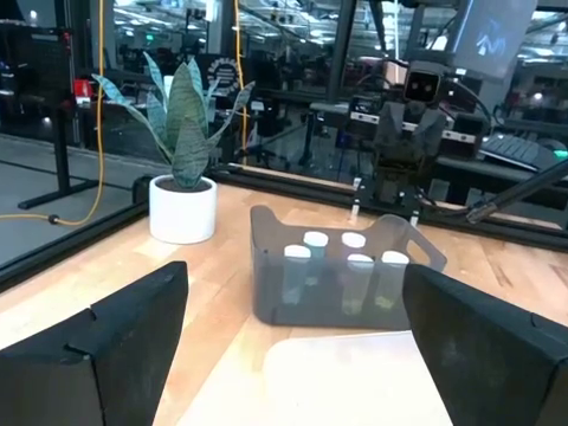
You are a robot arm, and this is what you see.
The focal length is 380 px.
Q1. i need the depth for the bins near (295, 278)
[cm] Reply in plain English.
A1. About 36.9cm.

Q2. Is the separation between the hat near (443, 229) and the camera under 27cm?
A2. I can't spot any hat.

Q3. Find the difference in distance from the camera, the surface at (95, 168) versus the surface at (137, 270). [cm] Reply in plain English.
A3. I'd say 277.1cm.

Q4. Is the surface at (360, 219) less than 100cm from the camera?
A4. Yes

